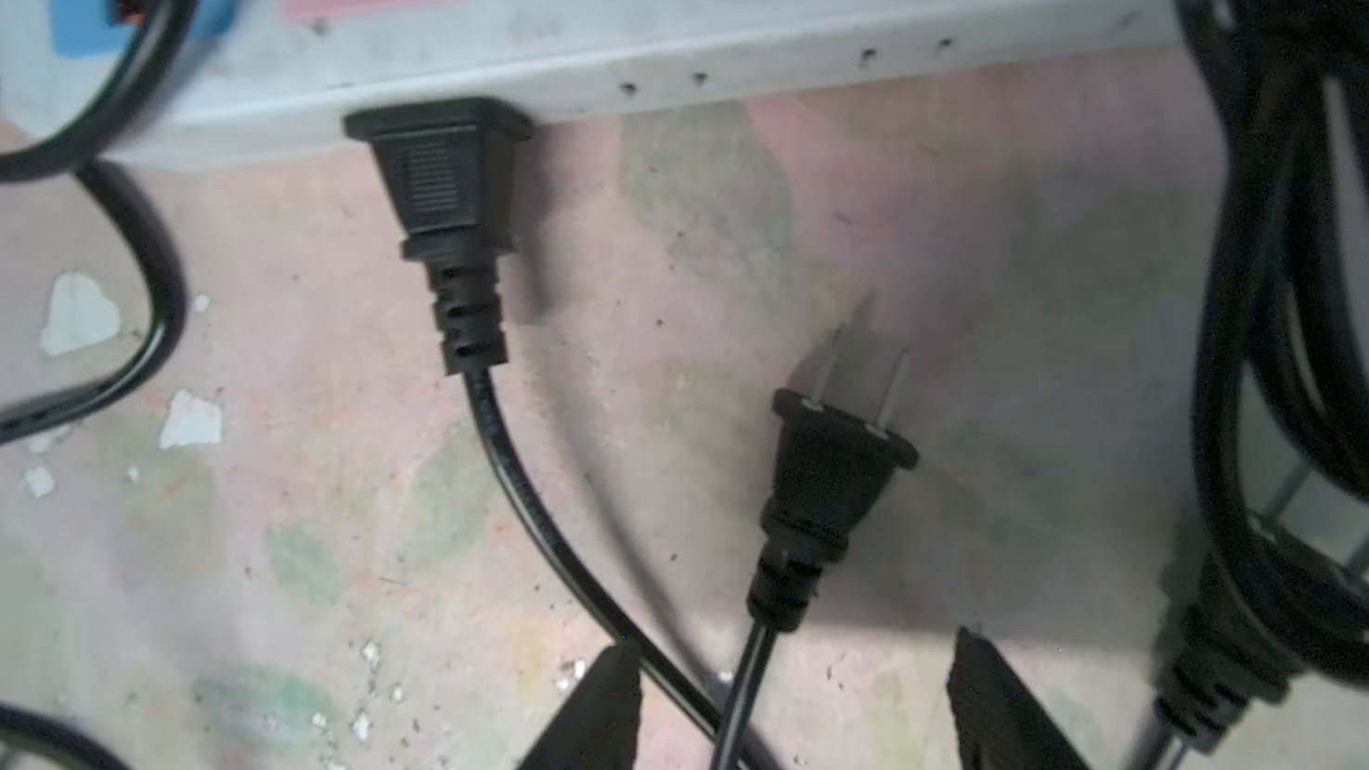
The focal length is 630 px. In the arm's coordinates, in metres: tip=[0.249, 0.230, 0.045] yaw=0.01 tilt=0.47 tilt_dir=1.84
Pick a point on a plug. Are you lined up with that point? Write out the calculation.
Plug: pixel (843, 455)
Going straight down, the gripper lands at: (794, 601)
Error right in the picture ≈ 0.009 m
Error up in the picture ≈ 0.026 m
Picture right, in the arm's axes = (cos(yaw), sin(yaw)) = (cos(0.01), sin(0.01)) = (1.000, 0.010)
Picture up, in the arm's axes = (-sin(yaw), cos(yaw)) = (-0.010, 1.000)
Move = error right * picture right + error up * picture up = 0.009 * (1.000, 0.010) + 0.026 * (-0.010, 1.000) = (0.009, 0.026) m
Goal = tip + move = (0.249, 0.230) + (0.009, 0.026) = (0.258, 0.256) m
Length of the move = sqrt(0.009^2 + 0.026^2) = 0.028 m
Lined up (within 0.02 m)? 0.028 >= 0.02, so no
